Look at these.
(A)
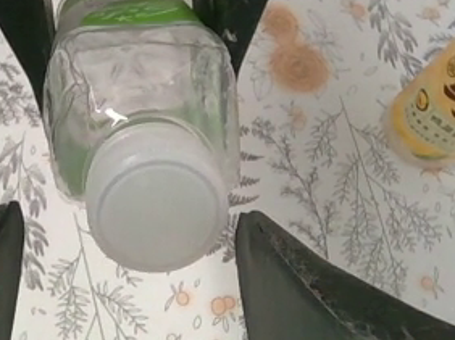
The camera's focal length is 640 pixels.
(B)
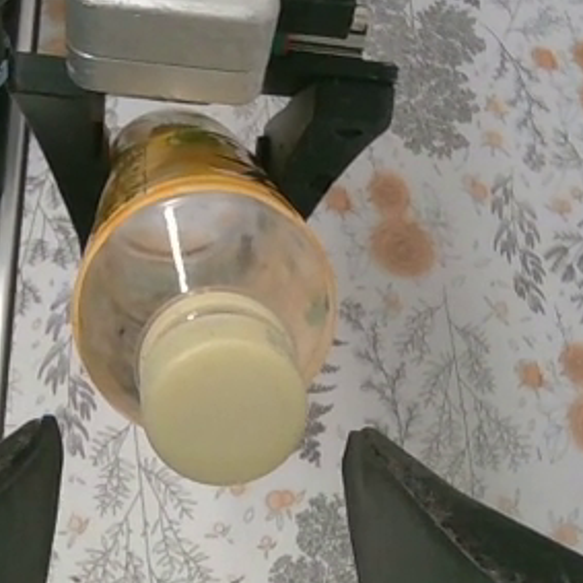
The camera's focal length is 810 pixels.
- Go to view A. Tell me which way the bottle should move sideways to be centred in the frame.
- right
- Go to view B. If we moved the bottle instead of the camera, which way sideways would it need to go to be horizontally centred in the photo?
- right
